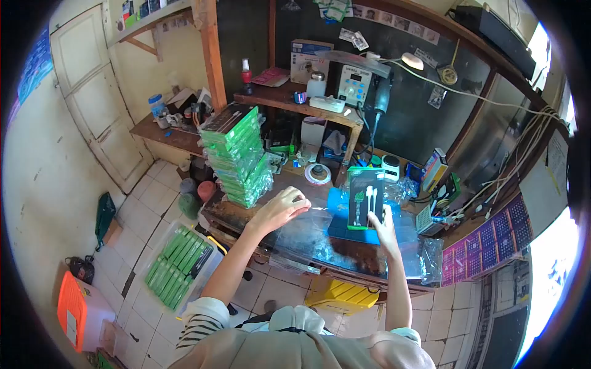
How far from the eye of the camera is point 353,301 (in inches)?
28.46

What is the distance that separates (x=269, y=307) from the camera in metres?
1.019

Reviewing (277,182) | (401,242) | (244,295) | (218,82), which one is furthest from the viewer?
(244,295)

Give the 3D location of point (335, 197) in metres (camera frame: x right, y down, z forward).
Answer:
(0.151, 0.071, 0.668)

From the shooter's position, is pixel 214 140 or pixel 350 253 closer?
pixel 214 140

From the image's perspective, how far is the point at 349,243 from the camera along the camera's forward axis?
58.2 centimetres

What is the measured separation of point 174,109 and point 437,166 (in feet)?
4.238

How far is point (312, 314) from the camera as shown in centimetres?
44.1

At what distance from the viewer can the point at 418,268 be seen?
0.493m

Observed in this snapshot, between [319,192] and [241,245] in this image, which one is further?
[319,192]

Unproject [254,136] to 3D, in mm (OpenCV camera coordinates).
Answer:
(-120, -126, 565)

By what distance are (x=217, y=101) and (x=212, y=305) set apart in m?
0.504

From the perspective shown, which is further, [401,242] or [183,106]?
[183,106]

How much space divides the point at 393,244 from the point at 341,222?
0.810 feet

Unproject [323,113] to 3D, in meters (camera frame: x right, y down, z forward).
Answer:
(0.083, -0.176, 0.496)

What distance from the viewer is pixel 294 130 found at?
2.634 feet

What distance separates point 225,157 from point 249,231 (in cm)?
21.8

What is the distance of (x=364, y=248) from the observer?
0.563 meters

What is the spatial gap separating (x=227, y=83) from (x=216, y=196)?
0.405 meters

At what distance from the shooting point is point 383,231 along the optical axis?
0.393 metres

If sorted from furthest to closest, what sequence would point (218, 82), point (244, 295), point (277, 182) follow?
point (244, 295), point (277, 182), point (218, 82)

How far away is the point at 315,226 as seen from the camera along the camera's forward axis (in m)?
0.600

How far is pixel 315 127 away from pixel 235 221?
574 mm
